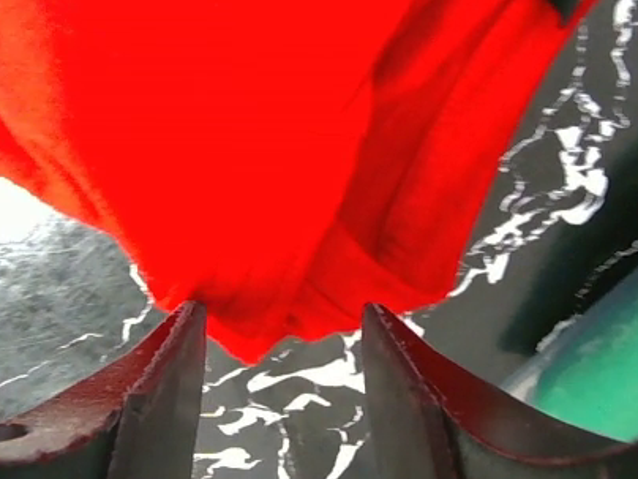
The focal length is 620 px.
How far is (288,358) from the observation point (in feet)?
0.63

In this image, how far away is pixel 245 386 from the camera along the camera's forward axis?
0.641 ft

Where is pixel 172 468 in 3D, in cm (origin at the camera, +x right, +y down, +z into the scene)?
(-2.5, 3.9, 10.5)

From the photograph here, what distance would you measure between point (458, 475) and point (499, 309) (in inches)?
5.35

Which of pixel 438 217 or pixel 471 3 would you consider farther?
pixel 438 217

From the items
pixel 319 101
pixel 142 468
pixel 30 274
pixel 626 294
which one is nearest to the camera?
pixel 142 468

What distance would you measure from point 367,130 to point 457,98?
25 mm

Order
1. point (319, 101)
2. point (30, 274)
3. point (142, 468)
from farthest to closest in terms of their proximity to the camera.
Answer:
1. point (30, 274)
2. point (319, 101)
3. point (142, 468)

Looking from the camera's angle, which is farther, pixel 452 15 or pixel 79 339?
pixel 79 339

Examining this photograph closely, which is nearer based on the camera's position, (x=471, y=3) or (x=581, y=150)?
(x=471, y=3)

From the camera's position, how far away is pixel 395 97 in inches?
5.97

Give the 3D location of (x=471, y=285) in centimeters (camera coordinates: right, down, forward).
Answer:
(4.6, 1.4, 19.0)

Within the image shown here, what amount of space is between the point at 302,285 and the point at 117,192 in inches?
2.06

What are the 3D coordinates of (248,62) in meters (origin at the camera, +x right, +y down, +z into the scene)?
(-0.016, -0.040, 0.137)

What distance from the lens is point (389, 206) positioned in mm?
167

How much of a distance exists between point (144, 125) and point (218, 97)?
18mm

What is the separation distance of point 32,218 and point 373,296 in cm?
9.3

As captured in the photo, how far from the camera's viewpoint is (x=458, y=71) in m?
0.15

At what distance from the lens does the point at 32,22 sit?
0.12 m

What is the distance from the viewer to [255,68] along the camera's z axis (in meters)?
0.14

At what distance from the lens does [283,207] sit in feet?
0.49

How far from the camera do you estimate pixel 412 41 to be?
0.15m

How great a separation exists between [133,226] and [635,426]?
16.8cm
